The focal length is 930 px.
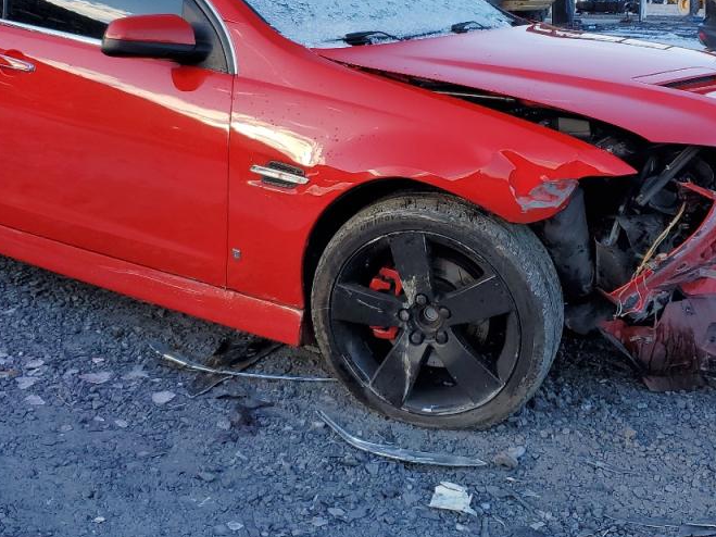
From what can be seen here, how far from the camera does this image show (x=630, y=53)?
319cm

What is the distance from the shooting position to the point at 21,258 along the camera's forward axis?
354cm

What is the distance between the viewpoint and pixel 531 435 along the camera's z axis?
2.82 metres

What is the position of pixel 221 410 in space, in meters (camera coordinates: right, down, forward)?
(-0.43, 0.44, 2.98)

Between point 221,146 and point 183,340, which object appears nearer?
point 221,146

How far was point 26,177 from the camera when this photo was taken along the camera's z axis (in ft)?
11.0

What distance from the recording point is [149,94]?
297 centimetres

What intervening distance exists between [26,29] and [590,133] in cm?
200

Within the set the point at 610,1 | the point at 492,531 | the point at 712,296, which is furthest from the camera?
the point at 610,1

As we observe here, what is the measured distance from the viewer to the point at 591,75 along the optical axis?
2.76 meters

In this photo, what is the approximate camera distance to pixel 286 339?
295 centimetres

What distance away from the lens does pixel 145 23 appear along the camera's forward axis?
110 inches

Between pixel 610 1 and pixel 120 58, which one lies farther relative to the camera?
pixel 610 1

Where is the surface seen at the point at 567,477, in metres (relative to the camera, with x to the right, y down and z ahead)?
(0.58, 0.57, 2.61)

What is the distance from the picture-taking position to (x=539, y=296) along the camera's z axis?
2.59 m

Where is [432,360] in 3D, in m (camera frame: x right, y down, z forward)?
(0.22, 0.27, 2.80)

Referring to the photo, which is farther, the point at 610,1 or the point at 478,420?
the point at 610,1

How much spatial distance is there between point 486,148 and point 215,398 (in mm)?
1222

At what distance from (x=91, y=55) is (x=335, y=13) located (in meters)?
0.83

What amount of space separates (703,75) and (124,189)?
76.3 inches

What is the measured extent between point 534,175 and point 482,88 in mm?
321

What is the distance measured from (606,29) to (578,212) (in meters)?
15.7

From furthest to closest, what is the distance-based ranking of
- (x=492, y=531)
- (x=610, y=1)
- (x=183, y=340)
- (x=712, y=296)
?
(x=610, y=1)
(x=183, y=340)
(x=712, y=296)
(x=492, y=531)
